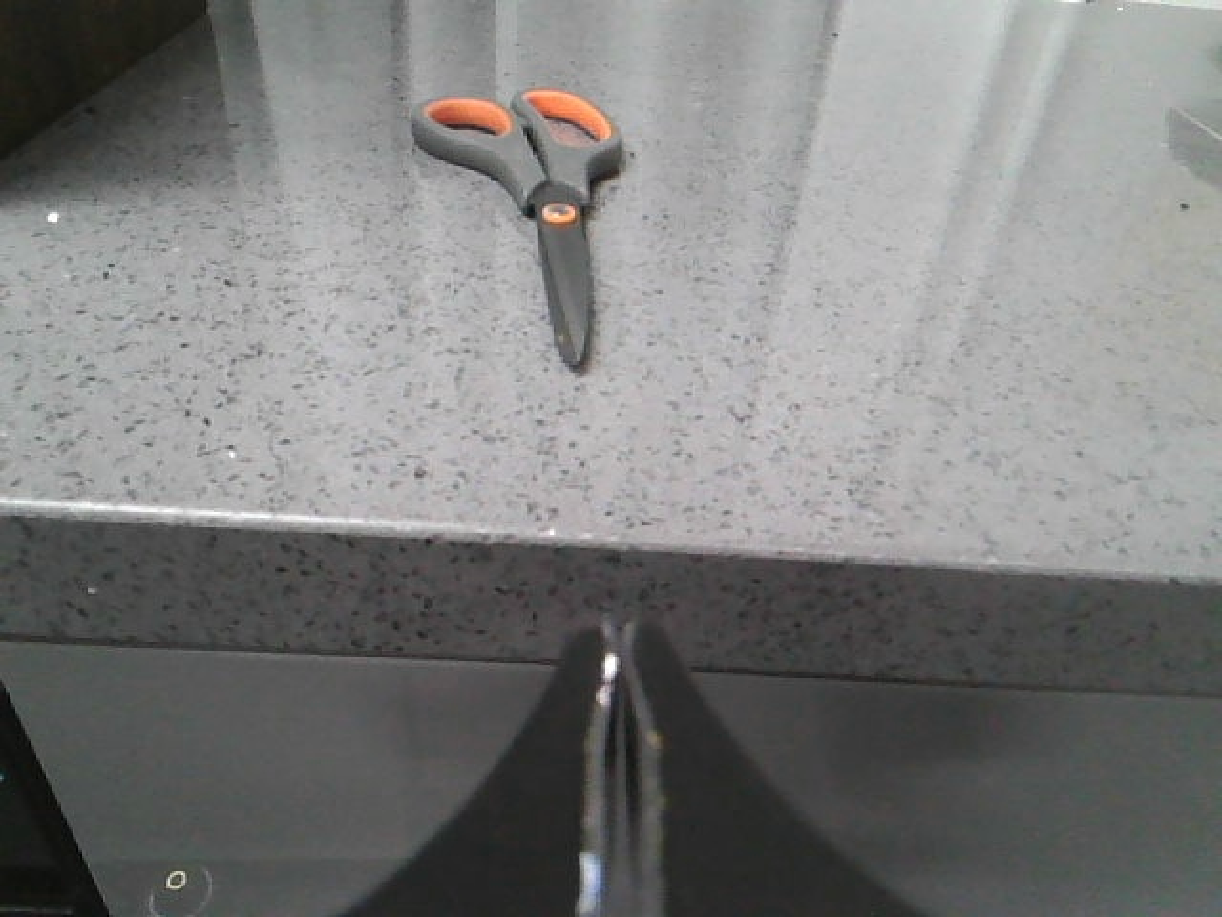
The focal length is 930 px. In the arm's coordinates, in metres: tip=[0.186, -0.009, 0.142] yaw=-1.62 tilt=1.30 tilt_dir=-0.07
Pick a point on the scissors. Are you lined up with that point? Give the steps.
Scissors: pixel (510, 144)
Where the gripper would land if lowered straight down: (609, 867)
Gap right in the image ≈ -0.032 m
Gap up in the image ≈ 0.270 m
Image right, in the arm's axes = (cos(yaw), sin(yaw)) = (cos(-1.62), sin(-1.62)) = (-0.049, -0.999)
Image up, in the arm's axes = (-sin(yaw), cos(yaw)) = (0.999, -0.049)
Move = gap right * image right + gap up * image up = -0.032 * (-0.049, -0.999) + 0.270 * (0.999, -0.049) = (0.271, 0.019) m
New position = tip + move = (0.186, -0.009) + (0.271, 0.019) = (0.457, 0.010) m
Length of the move = sqrt(0.271^2 + 0.019^2) = 0.272 m
Lined up (within 0.02 m)? 0.272 >= 0.02, so no
